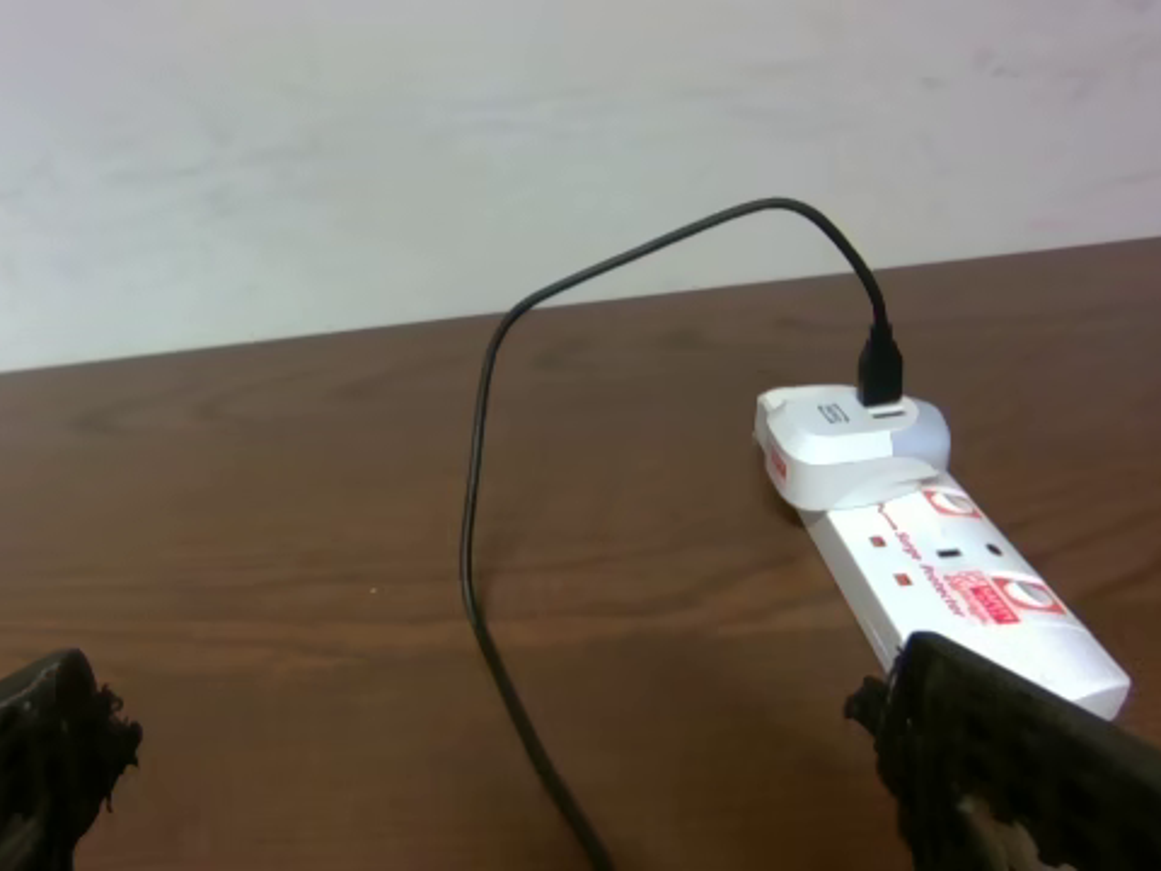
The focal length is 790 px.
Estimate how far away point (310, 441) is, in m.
0.492
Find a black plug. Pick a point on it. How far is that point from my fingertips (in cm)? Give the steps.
Where the fingertips would meet: at (477, 720), depth: about 9.5 cm
Black plug: at (881, 366), depth: about 33.2 cm
Forward = object depth - fingertip depth = 33.2 - 9.5 = 23.7 cm
Right of the fingertips: about 17.1 cm
Down from the fingertips: about -6.2 cm
Total distance = sqrt(forward^2 + right^2 + down^2) = sqrt(23.7^2 + 17.1^2 + (-6.2)^2) = 29.9 cm
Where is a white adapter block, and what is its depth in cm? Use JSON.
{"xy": [930, 569], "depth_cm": 29.7}
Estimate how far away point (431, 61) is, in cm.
52.2
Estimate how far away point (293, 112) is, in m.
0.544
